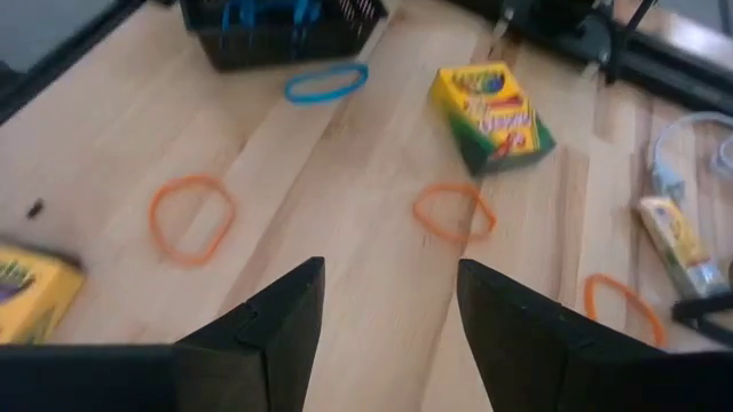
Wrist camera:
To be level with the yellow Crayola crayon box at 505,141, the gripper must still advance 20.5cm.
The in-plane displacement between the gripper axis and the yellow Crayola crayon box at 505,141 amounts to 10.4cm right and 0.0cm up.
